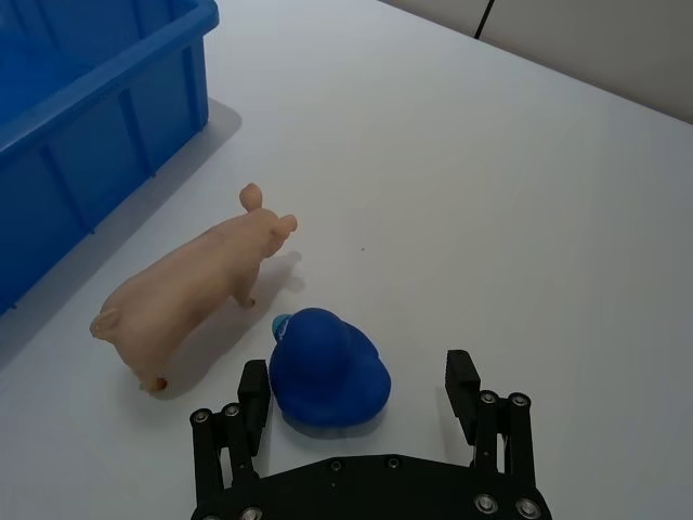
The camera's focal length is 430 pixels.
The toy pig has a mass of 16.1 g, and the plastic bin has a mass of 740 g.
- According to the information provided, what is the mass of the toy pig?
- 16.1 g
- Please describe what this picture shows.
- A black two-fingered gripper is positioned at a blue rubber duck on a white surface, with a toy pig and a blue plastic bin nearby.
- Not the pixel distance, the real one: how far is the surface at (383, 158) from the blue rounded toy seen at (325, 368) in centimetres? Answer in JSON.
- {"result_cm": 17.9}
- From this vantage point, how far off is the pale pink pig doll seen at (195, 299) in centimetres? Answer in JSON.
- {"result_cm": 15.9}
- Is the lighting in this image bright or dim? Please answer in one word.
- Dim
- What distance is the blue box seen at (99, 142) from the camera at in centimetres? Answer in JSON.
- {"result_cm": 19.2}
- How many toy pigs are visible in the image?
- One toy pig
